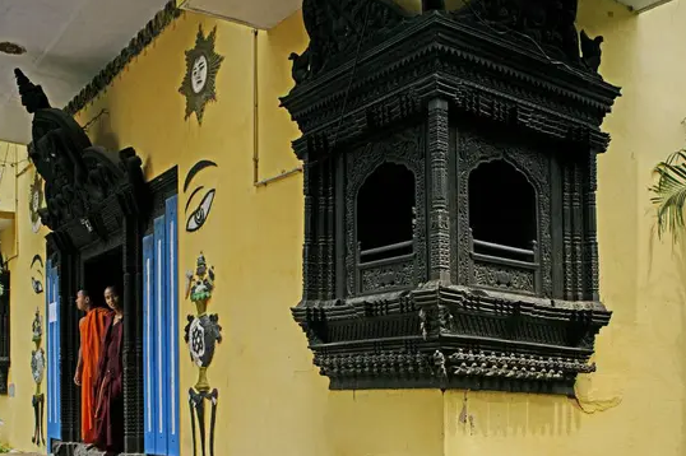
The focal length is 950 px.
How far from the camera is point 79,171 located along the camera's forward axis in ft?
24.0

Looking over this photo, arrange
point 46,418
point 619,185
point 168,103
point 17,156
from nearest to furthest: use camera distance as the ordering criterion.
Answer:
point 619,185, point 168,103, point 46,418, point 17,156

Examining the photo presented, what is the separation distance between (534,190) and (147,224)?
3319 millimetres

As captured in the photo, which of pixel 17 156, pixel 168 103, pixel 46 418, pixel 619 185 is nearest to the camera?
pixel 619 185

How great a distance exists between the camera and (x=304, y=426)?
457 centimetres

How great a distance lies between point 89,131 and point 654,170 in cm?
475

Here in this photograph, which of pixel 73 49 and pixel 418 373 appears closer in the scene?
pixel 418 373

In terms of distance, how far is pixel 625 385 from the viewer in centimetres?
454

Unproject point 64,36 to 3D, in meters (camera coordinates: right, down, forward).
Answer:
(-2.01, -1.38, 6.85)

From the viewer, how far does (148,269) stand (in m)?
6.45

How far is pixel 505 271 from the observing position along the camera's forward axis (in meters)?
3.95

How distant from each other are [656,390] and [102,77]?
496 centimetres

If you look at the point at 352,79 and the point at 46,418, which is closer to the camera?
the point at 352,79

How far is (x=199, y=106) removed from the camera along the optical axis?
5.91 metres

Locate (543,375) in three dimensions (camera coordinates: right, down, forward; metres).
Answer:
(0.85, 0.62, 4.00)

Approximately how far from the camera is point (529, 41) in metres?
4.02

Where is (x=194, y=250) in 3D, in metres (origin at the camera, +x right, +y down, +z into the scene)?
(-0.91, 0.14, 5.83)

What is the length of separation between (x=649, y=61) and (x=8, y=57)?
471cm

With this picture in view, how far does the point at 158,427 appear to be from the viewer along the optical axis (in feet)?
20.1

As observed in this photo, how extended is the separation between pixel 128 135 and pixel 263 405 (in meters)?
2.91

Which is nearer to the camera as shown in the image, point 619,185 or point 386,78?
point 386,78

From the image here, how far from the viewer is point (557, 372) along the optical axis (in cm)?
406

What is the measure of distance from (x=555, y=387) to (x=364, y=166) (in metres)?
1.28
